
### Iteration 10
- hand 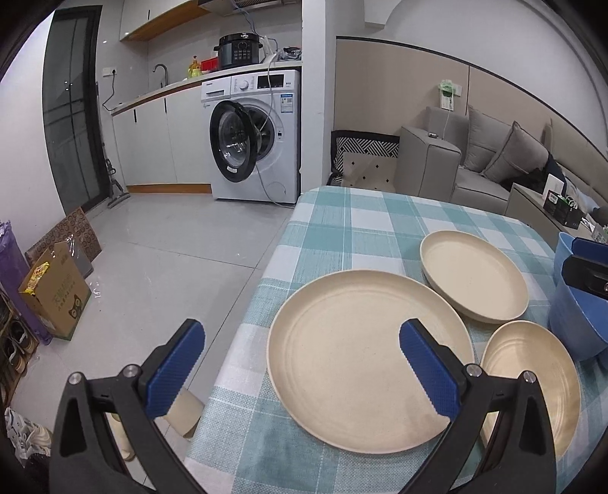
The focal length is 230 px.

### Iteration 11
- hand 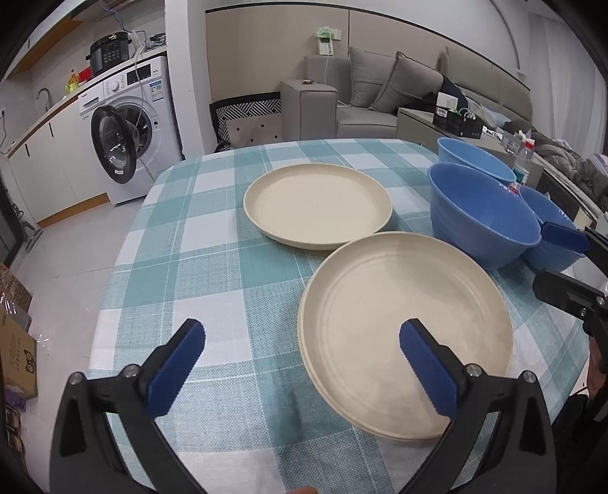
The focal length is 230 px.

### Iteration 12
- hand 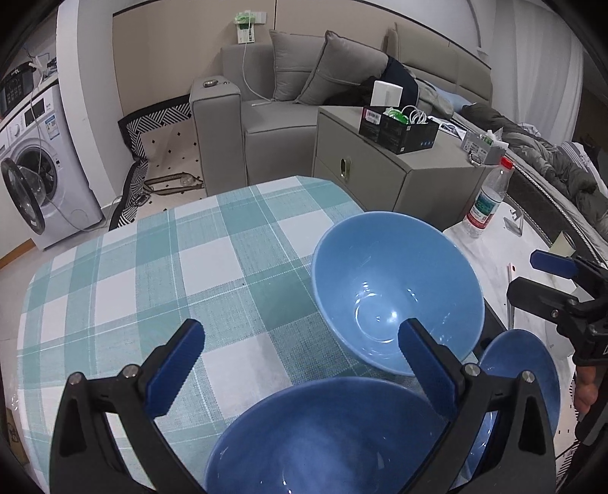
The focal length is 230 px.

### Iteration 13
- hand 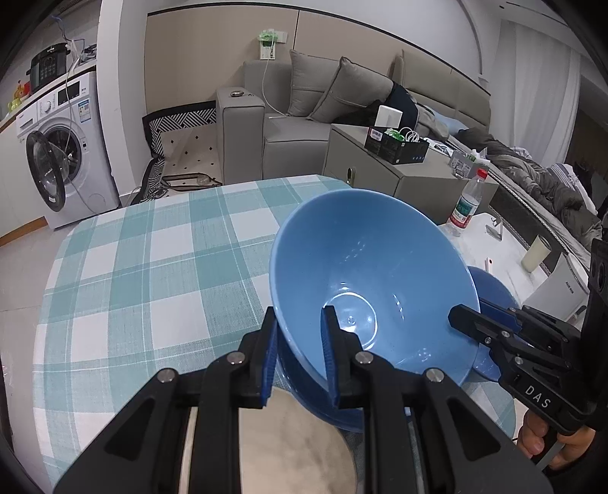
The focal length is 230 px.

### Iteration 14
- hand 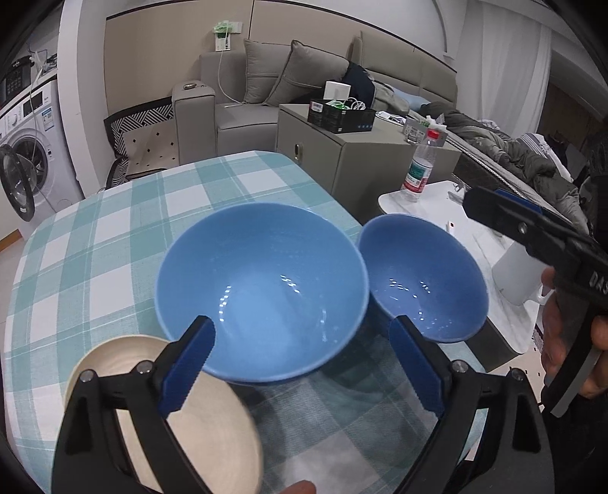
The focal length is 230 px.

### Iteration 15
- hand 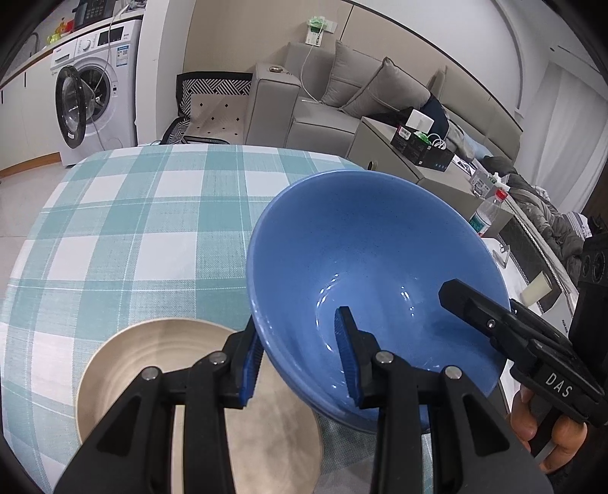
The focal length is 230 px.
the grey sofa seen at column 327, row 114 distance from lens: 1097 mm
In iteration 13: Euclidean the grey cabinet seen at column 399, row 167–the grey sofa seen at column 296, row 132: 696 mm
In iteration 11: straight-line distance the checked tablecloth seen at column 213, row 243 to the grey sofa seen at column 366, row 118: 1188 mm
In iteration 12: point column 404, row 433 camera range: 123 mm
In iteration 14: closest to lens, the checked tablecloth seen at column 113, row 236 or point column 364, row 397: point column 364, row 397
